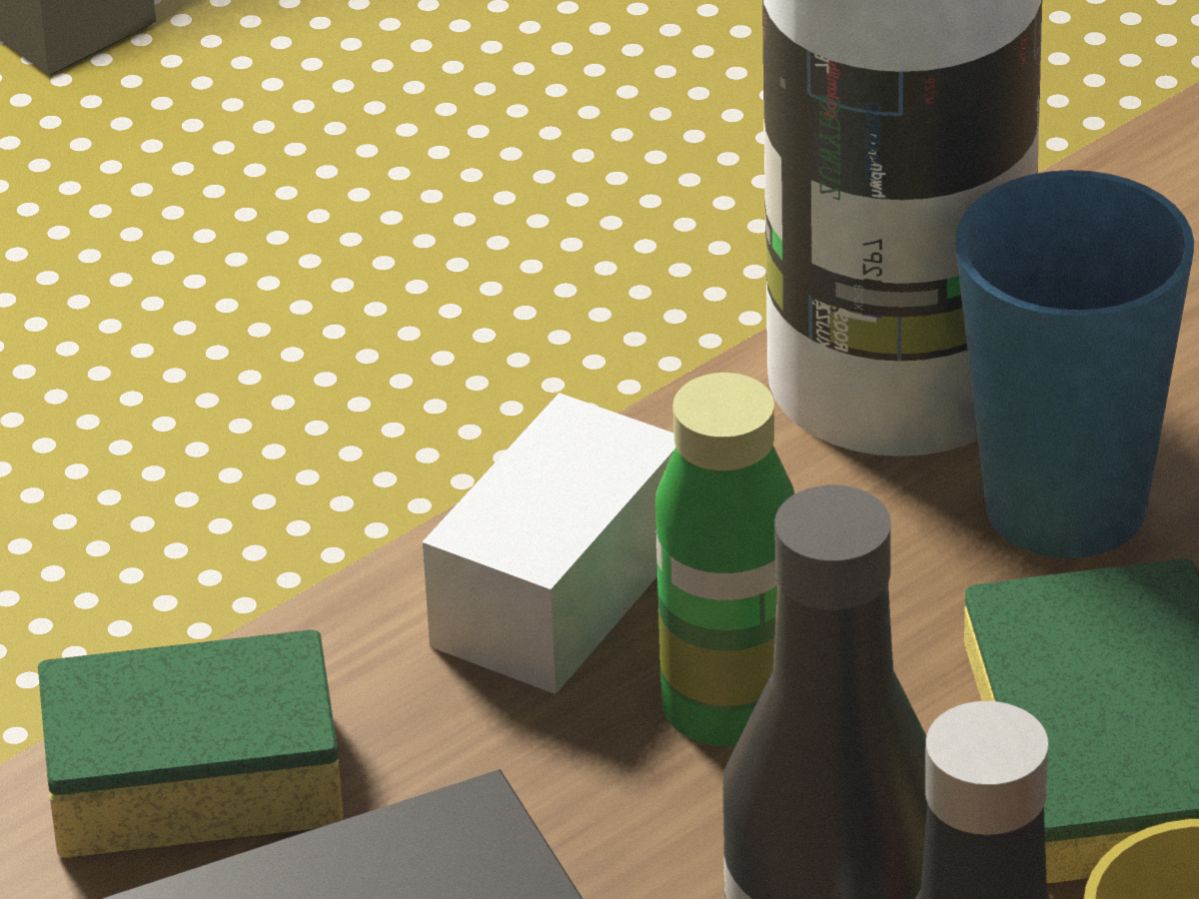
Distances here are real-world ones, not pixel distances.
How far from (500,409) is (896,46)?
46.22 inches

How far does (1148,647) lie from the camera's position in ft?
5.541

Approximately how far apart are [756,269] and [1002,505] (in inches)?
46.81

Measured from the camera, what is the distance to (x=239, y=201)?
2.999 metres

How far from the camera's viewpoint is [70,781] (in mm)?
1645

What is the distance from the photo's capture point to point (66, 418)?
2.860 meters

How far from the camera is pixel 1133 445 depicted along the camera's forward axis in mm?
1730

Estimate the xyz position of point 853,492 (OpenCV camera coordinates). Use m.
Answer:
(0.066, 0.011, 1.430)

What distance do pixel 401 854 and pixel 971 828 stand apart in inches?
11.47

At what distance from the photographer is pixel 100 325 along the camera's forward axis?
2919 mm

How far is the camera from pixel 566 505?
1.718m

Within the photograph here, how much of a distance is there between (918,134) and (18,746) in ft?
3.459

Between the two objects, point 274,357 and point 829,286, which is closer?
point 829,286

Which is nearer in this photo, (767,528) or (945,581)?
(767,528)

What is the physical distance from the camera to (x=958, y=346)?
177.5 cm

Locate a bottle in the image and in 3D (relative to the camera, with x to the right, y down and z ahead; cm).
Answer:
(718, 555), at (3.6, 3.2, 164.6)

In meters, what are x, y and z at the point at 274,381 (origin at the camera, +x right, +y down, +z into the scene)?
(-0.170, -0.036, 2.879)

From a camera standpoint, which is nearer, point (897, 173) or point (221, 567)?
point (897, 173)

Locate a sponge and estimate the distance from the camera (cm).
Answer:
(1098, 695), 167.3 cm
